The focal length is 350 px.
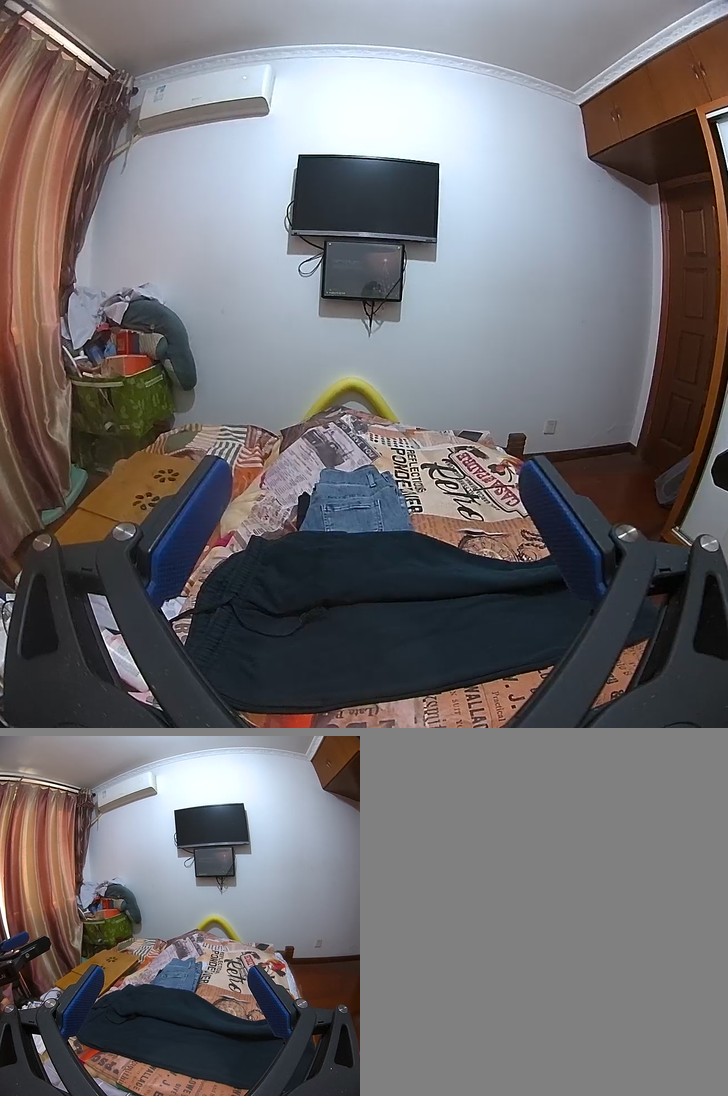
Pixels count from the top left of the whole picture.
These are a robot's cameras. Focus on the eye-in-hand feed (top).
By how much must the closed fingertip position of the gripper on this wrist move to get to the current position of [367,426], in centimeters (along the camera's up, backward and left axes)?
(-15.7, -91.1, -0.7)

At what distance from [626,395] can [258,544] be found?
2518 millimetres

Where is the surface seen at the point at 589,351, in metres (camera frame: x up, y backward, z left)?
(0.081, -1.869, -1.447)

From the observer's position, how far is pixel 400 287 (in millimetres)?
1661

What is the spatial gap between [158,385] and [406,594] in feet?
5.32

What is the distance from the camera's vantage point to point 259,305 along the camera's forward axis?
171.1 centimetres

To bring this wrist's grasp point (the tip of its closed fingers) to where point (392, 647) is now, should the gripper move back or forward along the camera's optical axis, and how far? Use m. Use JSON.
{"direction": "forward", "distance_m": 0.187}

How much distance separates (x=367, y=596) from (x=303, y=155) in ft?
5.91

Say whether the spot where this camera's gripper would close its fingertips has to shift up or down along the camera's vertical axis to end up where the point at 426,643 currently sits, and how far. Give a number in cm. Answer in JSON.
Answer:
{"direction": "down", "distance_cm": 31.7}

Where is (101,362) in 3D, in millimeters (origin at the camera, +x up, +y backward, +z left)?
(6, -1308, 1269)

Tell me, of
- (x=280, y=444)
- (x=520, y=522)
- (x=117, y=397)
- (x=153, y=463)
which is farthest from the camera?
(x=117, y=397)

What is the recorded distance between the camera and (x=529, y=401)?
190.4 cm

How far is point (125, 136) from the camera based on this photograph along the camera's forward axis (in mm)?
1411

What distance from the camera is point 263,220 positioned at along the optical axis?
1.63 meters

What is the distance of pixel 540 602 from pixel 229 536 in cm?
56.8

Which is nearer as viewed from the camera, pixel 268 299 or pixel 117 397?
pixel 117 397

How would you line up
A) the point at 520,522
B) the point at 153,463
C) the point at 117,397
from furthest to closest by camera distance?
the point at 117,397
the point at 153,463
the point at 520,522

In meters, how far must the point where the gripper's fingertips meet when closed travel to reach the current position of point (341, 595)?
0.41

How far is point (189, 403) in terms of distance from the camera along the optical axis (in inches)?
70.10

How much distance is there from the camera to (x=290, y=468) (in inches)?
34.80

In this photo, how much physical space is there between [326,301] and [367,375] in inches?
17.27

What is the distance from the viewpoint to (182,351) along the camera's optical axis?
63.84 inches

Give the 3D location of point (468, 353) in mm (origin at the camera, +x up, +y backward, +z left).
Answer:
(54, -1821, -567)

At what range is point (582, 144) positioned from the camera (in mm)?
1601

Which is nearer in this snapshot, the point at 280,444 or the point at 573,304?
the point at 280,444

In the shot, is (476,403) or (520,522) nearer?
(520,522)

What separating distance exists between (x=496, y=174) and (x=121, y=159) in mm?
2310
